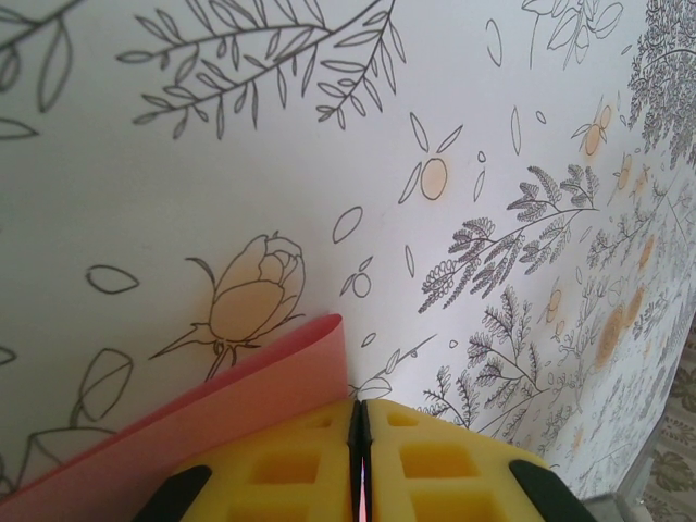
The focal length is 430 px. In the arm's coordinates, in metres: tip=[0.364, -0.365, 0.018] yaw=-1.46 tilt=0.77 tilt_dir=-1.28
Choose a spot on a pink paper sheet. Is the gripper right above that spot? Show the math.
Pink paper sheet: at (296, 375)
Where the gripper would land: (354, 413)
Offset right in the picture ~ -0.016 m
Offset up in the picture ~ 0.019 m
Picture right, in the arm's axes = (cos(yaw), sin(yaw)) = (cos(-1.46), sin(-1.46)) = (0.111, -0.994)
Picture up, in the arm's axes = (-sin(yaw), cos(yaw)) = (0.994, 0.111)
Move = offset right * picture right + offset up * picture up = -0.016 * (0.111, -0.994) + 0.019 * (0.994, 0.111) = (0.017, 0.018) m
New position = tip + move = (0.364, -0.365) + (0.017, 0.018) = (0.381, -0.347) m
Distance to move = sqrt(0.017**2 + 0.018**2) = 0.025 m
Lined up (within 0.02 m)? 0.025 >= 0.02, so no
